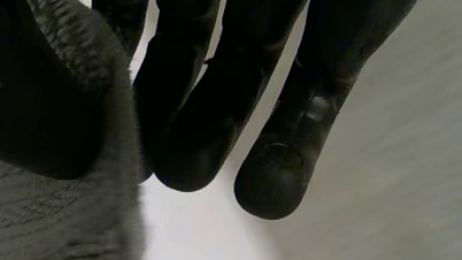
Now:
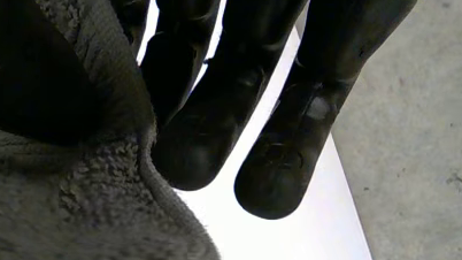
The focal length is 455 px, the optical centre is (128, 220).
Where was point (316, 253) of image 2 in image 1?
out of view
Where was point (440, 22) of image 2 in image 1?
[349, 198]
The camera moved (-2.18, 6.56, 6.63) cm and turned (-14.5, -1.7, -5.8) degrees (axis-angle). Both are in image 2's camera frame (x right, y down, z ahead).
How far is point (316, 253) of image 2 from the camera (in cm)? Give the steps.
Match in image 1: out of view, so can't triangulate
Depth by eye ≈ 42.6 cm
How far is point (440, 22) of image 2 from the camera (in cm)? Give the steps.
Match in image 1: (349, 198)
Lens distortion: too large to triangulate
Depth by eye ≈ 45.2 cm
